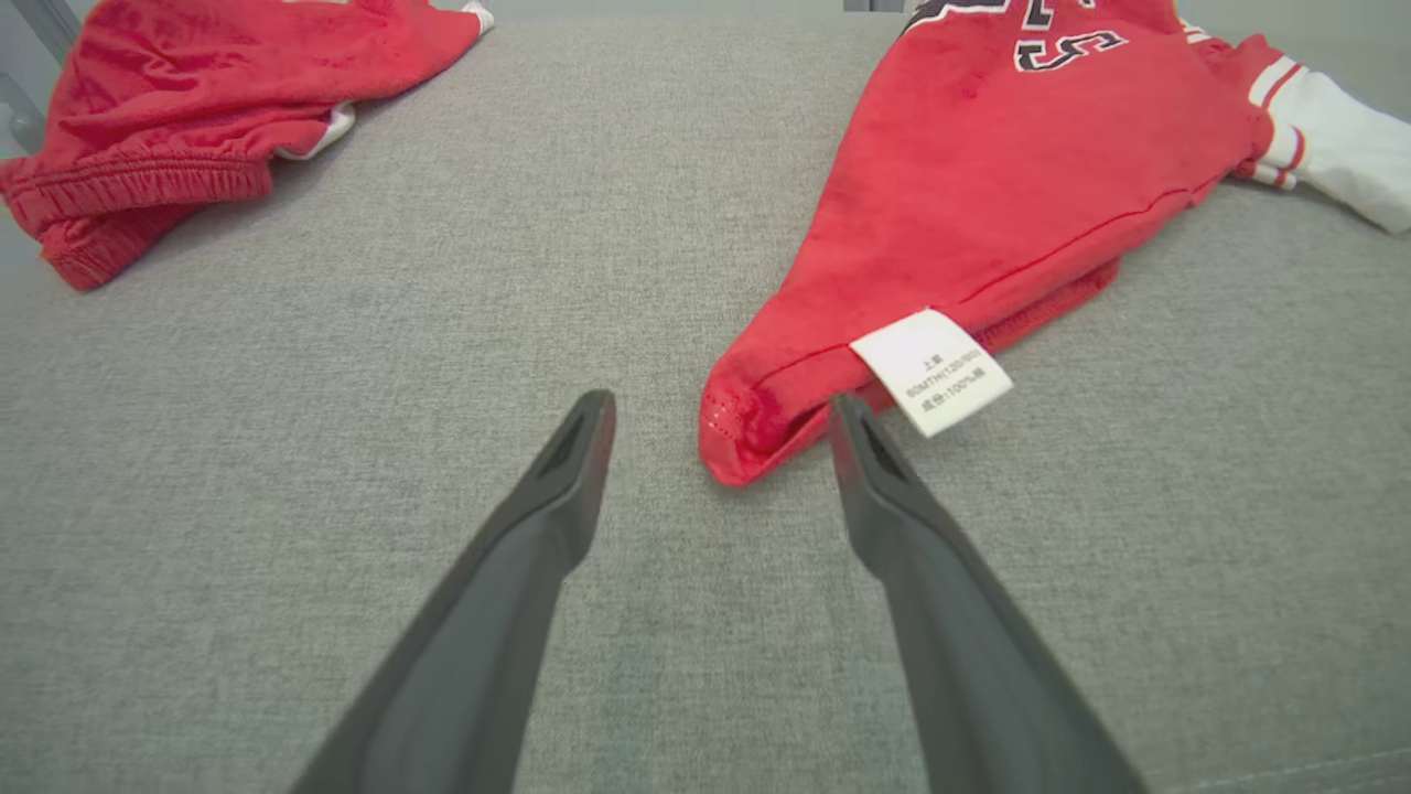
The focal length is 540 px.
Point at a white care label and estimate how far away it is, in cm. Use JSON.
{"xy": [932, 369], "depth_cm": 13.5}
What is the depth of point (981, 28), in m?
0.23
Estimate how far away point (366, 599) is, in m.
0.13
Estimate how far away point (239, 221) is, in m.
0.22
